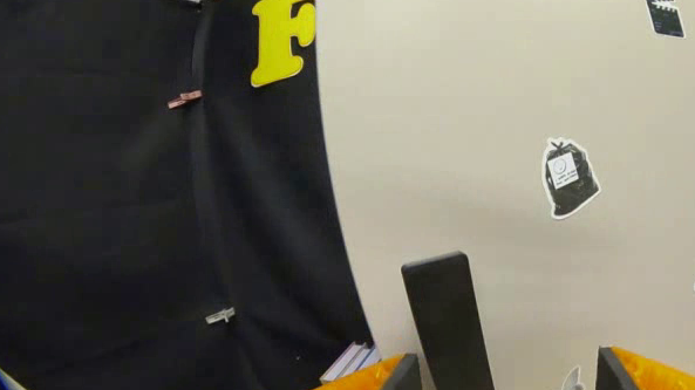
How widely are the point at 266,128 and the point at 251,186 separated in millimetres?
182

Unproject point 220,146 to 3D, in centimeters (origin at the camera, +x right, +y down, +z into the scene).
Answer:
(-38.7, -15.3, 109.3)

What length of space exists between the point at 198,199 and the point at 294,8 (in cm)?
66.3

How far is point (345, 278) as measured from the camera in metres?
0.975

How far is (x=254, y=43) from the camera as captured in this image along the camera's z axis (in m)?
1.035

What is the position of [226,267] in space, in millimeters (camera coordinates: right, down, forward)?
(-375, 233, 1090)

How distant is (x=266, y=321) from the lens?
1075 mm

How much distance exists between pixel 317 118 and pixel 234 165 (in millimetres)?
295

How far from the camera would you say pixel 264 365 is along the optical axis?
1065mm

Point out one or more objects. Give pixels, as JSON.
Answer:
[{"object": "shoe cabinet door", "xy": [519, 145]}]

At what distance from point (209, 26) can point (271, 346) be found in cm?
114.2

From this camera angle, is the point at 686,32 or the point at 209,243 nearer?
the point at 686,32

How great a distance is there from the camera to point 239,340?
107.1 centimetres

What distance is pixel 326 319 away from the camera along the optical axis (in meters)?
1.023

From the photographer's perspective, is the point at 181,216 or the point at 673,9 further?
the point at 181,216

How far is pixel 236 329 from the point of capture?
1.075 m

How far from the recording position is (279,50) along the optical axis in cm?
100.0
